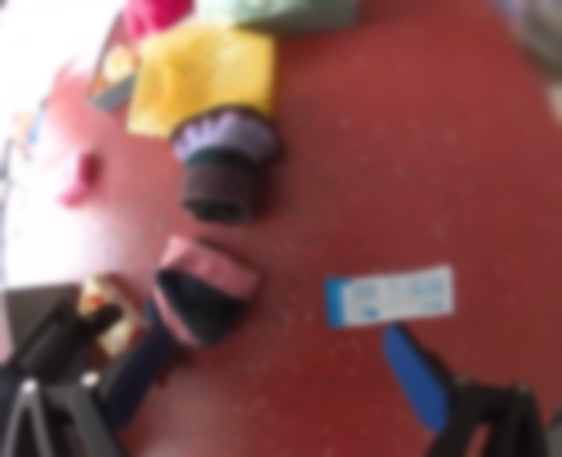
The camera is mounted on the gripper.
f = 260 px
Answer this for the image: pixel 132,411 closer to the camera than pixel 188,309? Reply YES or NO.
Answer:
YES
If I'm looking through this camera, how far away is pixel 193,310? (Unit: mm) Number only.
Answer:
140
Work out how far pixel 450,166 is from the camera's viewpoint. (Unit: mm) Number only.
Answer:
149
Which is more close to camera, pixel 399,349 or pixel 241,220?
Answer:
pixel 399,349
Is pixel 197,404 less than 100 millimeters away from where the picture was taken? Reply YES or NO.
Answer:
NO
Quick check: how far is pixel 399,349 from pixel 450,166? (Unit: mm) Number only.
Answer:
134
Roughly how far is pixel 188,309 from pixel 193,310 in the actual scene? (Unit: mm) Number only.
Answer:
3
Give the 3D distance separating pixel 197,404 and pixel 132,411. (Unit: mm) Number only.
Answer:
145
